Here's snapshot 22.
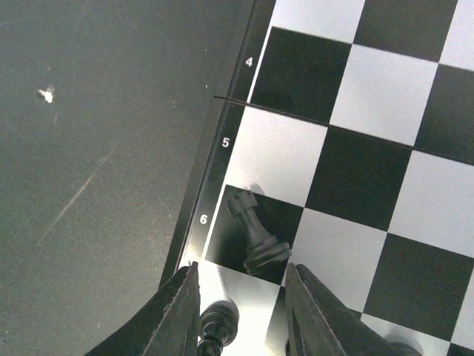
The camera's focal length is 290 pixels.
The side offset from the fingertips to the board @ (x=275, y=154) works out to 0.5 inches to the right.
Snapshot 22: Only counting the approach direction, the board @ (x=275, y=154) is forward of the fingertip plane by 1.3 inches.
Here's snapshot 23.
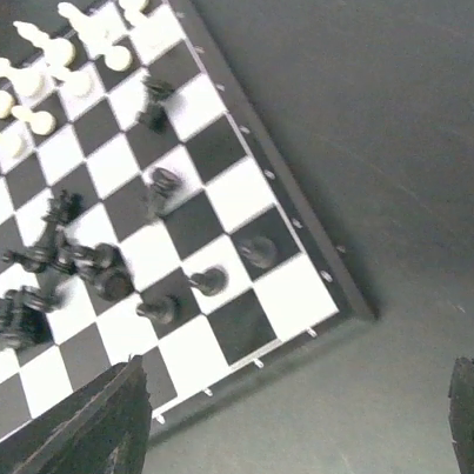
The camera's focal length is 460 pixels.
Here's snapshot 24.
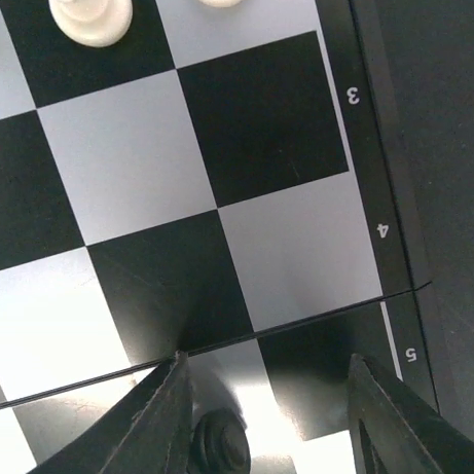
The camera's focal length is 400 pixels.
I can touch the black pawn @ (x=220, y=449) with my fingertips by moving 0.4 inches to the left, 0.5 inches down and 0.4 inches back.
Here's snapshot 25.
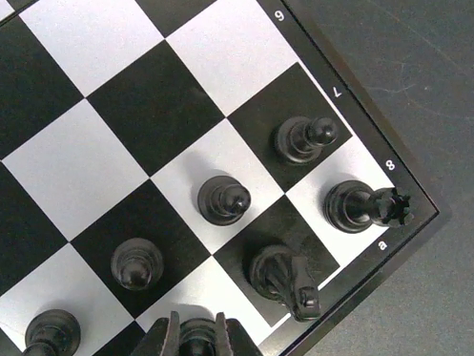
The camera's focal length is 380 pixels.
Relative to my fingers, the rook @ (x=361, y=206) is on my right.
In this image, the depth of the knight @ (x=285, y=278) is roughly 4.1 inches.
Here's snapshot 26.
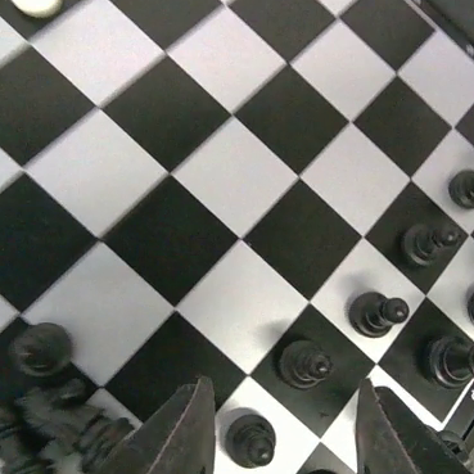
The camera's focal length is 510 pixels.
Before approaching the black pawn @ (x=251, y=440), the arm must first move 0.4 inches to the left and 1.8 inches down.
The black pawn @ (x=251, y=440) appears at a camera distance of 5.8 inches.
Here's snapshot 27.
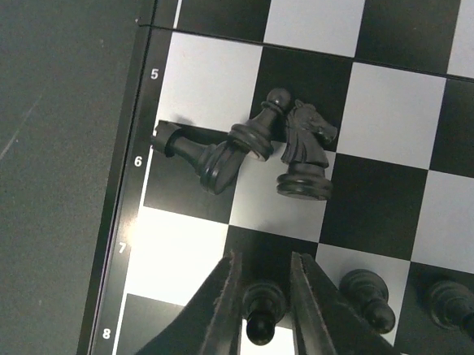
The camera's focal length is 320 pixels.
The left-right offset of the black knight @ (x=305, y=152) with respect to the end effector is 0.5 inches to the right.
